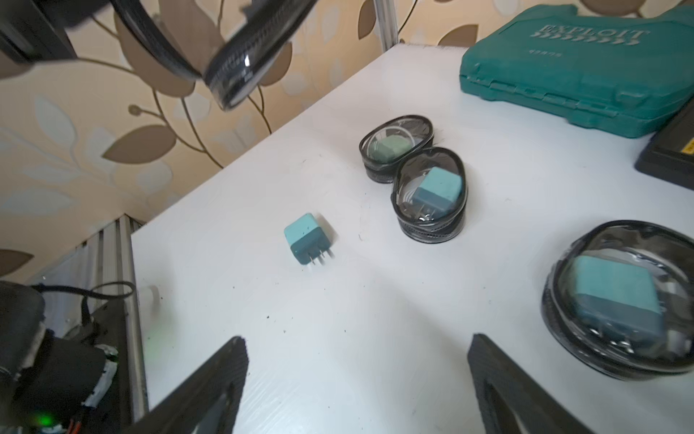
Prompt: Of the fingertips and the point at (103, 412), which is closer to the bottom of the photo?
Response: The point at (103, 412) is closer to the bottom edge than the fingertips.

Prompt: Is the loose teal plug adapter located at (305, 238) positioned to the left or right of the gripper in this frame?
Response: Easy: left.

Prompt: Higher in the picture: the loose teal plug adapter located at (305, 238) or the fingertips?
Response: In the picture, the loose teal plug adapter located at (305, 238) appears higher than the fingertips.

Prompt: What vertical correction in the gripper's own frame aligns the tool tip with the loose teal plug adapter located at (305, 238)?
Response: It's 59 mm down.

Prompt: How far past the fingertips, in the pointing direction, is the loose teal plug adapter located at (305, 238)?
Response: 170 mm or so.

